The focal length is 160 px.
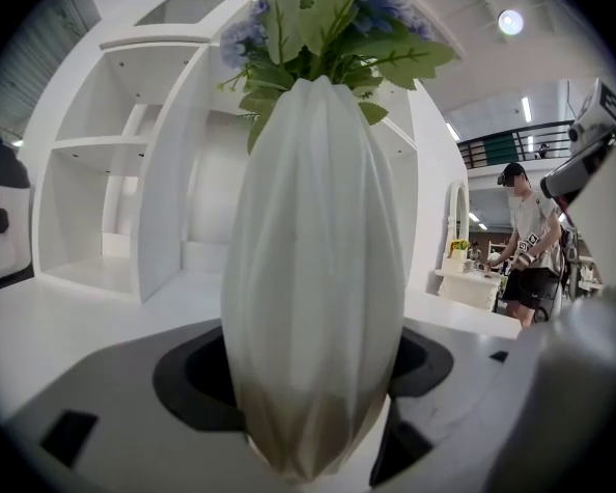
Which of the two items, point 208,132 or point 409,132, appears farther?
point 409,132

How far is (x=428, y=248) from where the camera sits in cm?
94.7

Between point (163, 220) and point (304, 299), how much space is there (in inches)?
11.48

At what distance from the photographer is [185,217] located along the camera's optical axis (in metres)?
0.338

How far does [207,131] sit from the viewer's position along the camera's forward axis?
34.3cm

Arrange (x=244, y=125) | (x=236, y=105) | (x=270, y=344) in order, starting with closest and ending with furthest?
1. (x=270, y=344)
2. (x=236, y=105)
3. (x=244, y=125)

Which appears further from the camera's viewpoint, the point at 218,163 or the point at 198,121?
the point at 218,163

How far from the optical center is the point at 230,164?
45.4 cm

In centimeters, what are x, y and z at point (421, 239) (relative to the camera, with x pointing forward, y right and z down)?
(87.7, 72.6, -4.2)

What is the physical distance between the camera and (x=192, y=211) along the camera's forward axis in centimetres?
39.9

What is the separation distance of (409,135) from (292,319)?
2.423ft

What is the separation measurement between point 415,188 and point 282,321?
636 mm

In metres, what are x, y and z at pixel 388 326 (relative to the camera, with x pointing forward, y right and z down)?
(0.073, 0.043, 0.043)

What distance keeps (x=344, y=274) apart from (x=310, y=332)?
3.3 centimetres

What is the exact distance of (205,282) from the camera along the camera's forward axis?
1.147ft

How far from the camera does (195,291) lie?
0.289 meters

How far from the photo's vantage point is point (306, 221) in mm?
73

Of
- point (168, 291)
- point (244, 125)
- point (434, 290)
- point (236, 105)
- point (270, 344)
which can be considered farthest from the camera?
point (434, 290)

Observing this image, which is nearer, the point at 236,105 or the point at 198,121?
the point at 198,121

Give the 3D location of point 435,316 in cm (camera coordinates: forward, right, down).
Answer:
(29.1, 29.5, 16.4)

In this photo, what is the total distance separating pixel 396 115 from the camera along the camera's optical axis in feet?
1.671

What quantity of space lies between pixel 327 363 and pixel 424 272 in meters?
1.213

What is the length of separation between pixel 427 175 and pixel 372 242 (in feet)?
3.999
